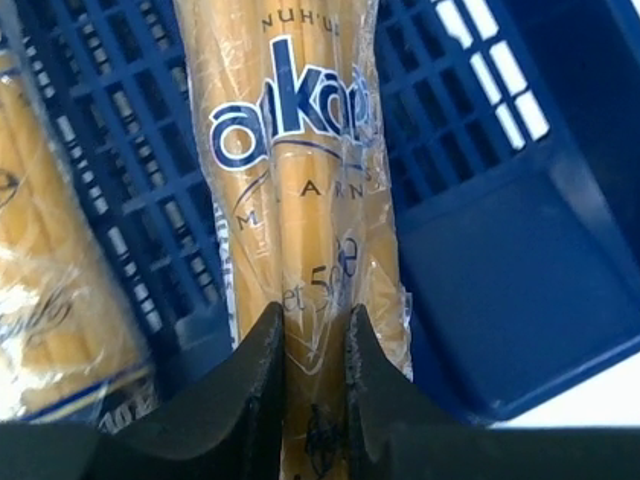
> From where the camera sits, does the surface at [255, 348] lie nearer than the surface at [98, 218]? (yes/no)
yes
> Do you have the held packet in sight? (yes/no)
yes
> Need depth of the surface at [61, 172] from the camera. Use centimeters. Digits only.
16.1
